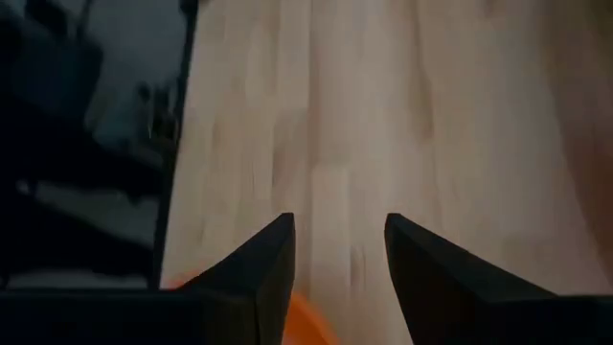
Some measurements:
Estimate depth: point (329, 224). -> 34 centimetres.
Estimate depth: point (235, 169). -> 40 centimetres.
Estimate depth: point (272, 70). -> 42 centimetres.
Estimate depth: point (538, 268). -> 26 centimetres.
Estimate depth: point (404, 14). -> 38 centimetres.
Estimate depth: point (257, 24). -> 46 centimetres.
